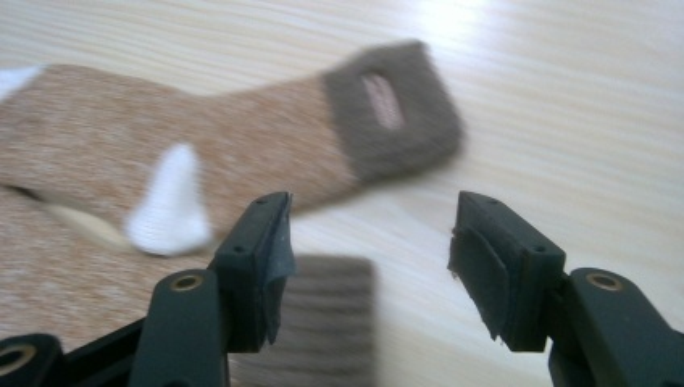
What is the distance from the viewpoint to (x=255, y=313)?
0.071 m

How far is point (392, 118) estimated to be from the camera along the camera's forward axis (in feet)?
0.675

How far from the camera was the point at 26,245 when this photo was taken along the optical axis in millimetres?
198

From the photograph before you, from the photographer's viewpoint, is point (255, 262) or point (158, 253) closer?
point (255, 262)

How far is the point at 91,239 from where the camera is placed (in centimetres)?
19.6

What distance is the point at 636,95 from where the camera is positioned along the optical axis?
199 millimetres

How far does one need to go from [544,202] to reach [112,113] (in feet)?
0.873

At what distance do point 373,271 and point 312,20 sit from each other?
17.7cm

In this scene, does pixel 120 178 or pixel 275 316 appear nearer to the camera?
pixel 275 316

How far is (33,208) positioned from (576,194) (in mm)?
307

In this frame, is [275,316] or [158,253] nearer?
[275,316]

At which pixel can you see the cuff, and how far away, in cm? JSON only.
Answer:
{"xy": [392, 110], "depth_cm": 20.8}

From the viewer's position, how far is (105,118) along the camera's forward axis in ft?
0.745

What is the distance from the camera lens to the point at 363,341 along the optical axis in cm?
16.4

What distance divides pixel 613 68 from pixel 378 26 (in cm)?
14.5

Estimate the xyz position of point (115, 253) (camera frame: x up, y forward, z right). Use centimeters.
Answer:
(-3.4, 19.2, -12.4)

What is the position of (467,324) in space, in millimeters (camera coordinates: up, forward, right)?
(-62, 163, 59)

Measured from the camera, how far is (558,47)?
21.6 cm
